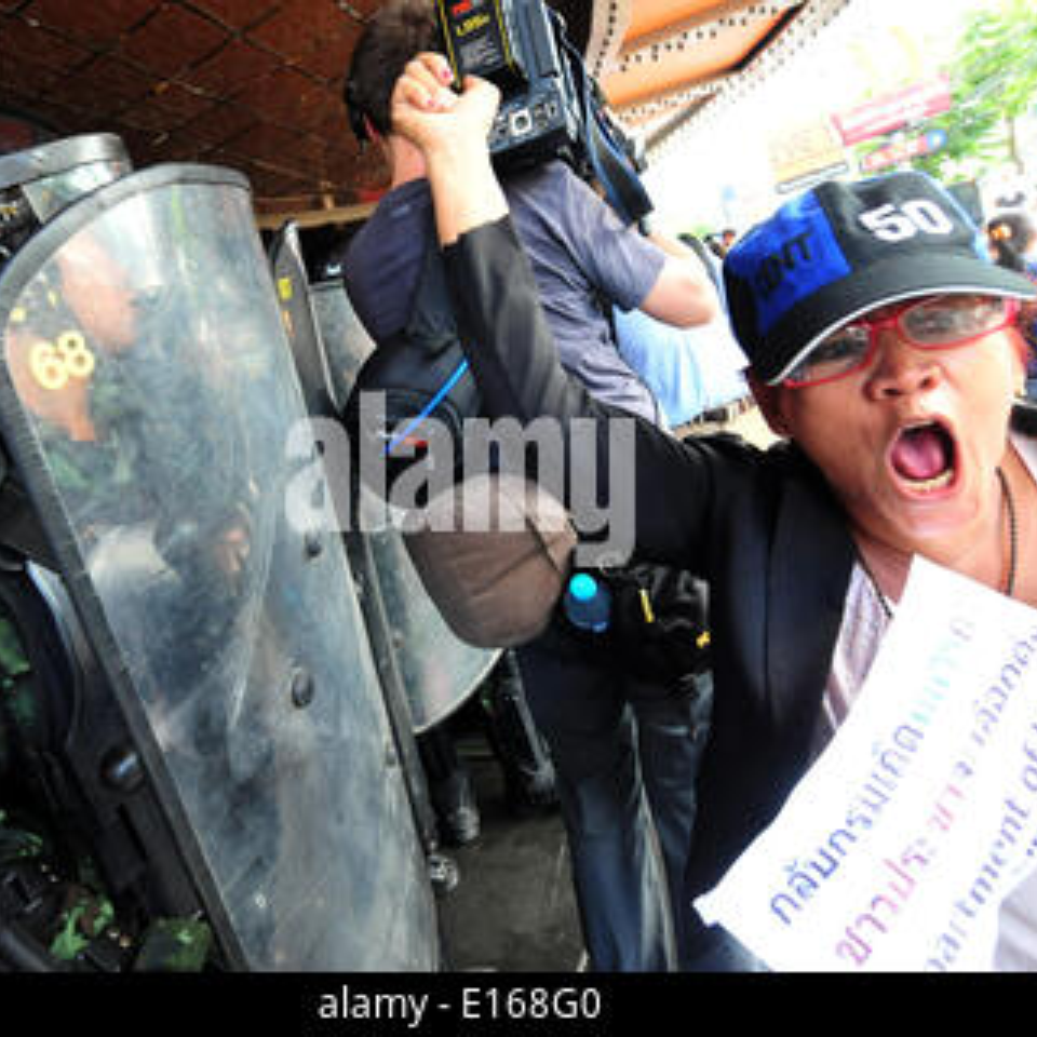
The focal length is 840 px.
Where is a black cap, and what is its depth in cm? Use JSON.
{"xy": [850, 264], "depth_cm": 68.1}
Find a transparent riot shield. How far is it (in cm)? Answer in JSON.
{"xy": [209, 562], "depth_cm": 93.6}
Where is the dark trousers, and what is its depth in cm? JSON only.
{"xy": [620, 798], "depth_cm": 125.3}
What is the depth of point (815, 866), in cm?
62.4
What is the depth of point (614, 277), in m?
0.992
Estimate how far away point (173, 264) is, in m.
0.939
